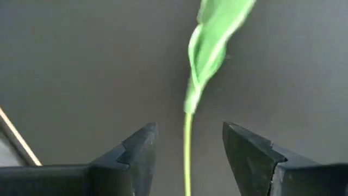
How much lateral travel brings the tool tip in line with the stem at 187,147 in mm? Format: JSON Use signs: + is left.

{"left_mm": 3}

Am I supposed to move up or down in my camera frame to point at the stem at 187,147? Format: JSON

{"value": "down"}

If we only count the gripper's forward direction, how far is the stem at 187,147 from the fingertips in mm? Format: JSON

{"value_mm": 23}

